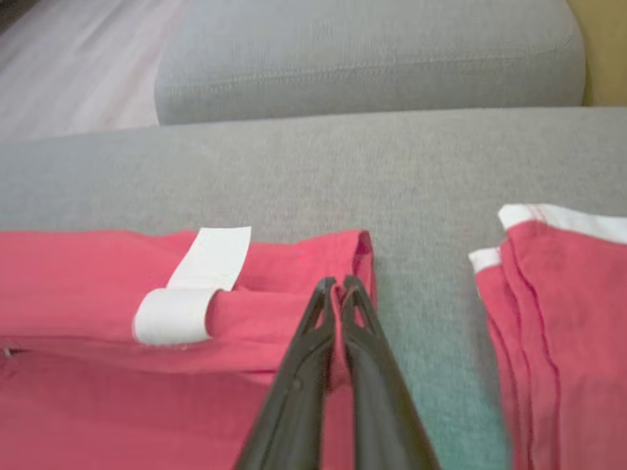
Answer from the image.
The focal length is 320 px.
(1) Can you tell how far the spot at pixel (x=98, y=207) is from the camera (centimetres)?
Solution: Around 25.7cm
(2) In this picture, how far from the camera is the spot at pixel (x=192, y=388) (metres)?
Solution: Around 0.148m
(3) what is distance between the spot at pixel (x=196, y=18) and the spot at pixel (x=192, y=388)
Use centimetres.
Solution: Around 51.8cm
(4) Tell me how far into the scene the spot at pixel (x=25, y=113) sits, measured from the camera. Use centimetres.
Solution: Around 125.1cm
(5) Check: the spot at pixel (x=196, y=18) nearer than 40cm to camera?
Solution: No
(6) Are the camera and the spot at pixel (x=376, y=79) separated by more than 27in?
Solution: No
